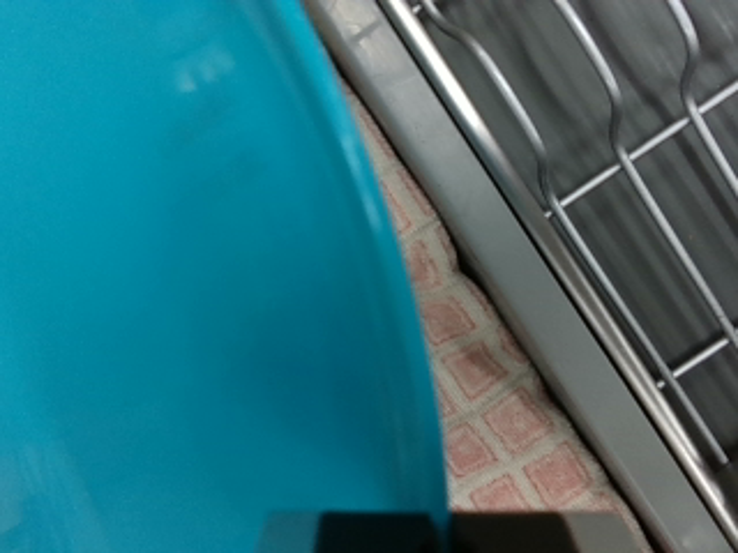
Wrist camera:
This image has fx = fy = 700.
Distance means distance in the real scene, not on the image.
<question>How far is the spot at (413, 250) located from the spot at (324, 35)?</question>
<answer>6.9 cm.</answer>
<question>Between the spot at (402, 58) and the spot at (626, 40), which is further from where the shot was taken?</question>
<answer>The spot at (626, 40).</answer>
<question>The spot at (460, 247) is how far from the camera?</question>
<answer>22.5 cm.</answer>
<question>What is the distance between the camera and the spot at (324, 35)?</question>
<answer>20.4 cm.</answer>
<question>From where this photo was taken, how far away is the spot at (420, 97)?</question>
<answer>19.7 cm.</answer>
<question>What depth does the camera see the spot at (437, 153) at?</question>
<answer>20.0 cm.</answer>
